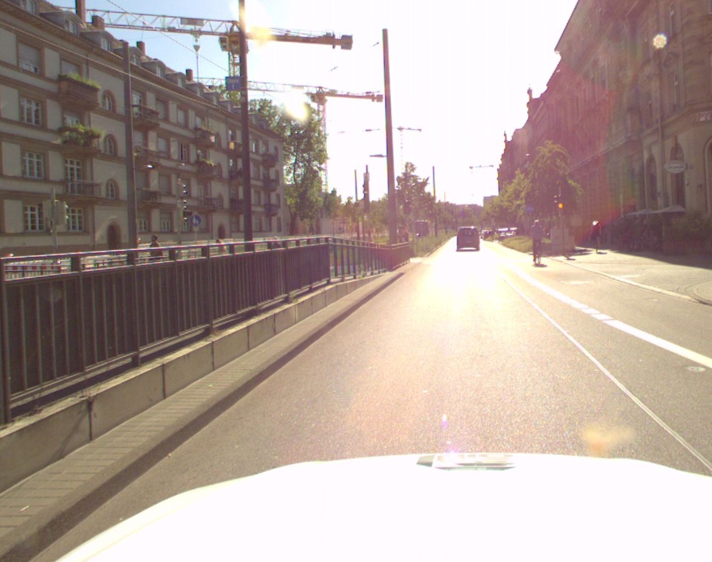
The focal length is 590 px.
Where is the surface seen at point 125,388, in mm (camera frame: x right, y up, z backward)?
(-1662, -775, -4880)

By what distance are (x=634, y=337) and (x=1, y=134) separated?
37.4 meters

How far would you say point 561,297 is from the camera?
12228 millimetres

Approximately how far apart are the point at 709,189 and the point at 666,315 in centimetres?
1747

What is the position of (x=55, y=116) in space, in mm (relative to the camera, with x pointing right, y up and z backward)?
(-18352, 10341, -40212)

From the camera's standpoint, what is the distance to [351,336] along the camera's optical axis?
866 centimetres

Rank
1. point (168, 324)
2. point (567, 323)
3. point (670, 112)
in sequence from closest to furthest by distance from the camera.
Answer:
point (168, 324) → point (567, 323) → point (670, 112)

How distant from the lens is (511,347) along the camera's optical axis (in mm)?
7282

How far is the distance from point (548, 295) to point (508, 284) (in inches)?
113

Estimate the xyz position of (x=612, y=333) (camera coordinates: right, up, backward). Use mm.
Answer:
(3587, -743, -7812)

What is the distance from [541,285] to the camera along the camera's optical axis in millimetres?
14732

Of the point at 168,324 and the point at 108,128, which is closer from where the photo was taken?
the point at 168,324

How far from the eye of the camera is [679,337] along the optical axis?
7516 mm

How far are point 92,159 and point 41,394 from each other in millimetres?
43352

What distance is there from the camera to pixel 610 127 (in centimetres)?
3771

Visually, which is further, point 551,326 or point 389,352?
point 551,326

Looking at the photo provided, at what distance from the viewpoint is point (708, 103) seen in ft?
73.5

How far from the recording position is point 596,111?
41953 mm

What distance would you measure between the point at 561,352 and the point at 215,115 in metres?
61.4

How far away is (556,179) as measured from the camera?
38000 millimetres

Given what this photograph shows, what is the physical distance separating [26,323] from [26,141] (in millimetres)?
38469

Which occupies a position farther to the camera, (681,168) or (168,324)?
(681,168)

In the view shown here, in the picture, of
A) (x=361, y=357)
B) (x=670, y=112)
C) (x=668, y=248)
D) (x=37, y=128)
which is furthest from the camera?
(x=37, y=128)
